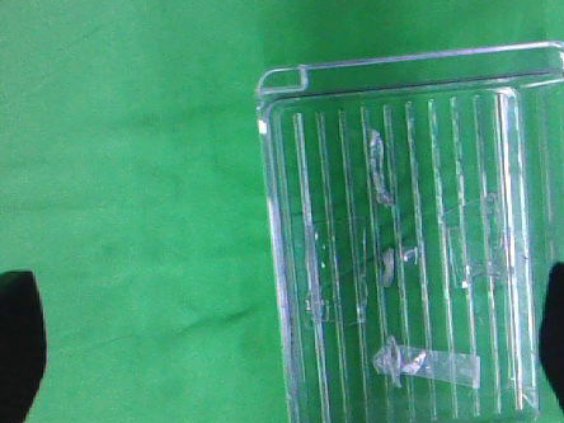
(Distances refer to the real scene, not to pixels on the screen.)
Point (169, 280) and point (1, 64) are 131 millimeters apart.
Seen from the camera, point (132, 217) lies at a depth of 311 millimeters.
Relative to the camera, point (480, 137) sits at a depth of 305 millimeters.
The image puts point (220, 257) at a depth of 316 millimeters.
Along the camera's viewing axis, point (1, 64) is 295 millimeters out.
From where the picture was taken, point (511, 14) is about 293 millimeters away.
